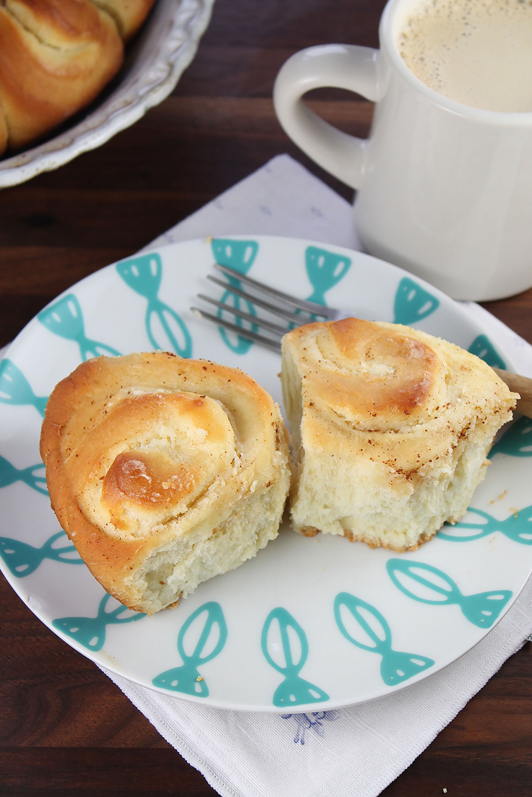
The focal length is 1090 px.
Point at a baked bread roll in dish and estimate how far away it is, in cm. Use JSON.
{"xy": [162, 471], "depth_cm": 38.7}
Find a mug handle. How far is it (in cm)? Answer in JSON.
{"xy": [310, 124], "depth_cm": 48.0}
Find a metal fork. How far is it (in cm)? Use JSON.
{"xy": [264, 301], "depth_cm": 47.9}
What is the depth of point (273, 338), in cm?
47.5
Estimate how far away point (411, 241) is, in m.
0.474
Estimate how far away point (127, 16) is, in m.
0.477
